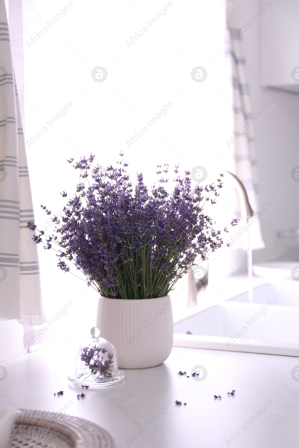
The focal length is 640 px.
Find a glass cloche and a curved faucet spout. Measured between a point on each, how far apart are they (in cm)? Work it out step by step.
Glass cloche: pixel (97, 363), depth ≈ 106.3 cm
Curved faucet spout: pixel (244, 216), depth ≈ 143.6 cm
Offset in the image plane ≈ 39.0 cm
Depth offset = 143.6 - 106.3 = 37.3 cm
Total distance = √(offset in the image plane² + depth offset²) = √(39.0² + 37.3²) = 54.0 cm
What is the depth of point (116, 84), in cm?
161.3
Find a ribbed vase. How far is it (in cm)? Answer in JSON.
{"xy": [137, 329], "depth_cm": 109.4}
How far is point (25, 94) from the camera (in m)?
1.31
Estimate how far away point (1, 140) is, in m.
1.21
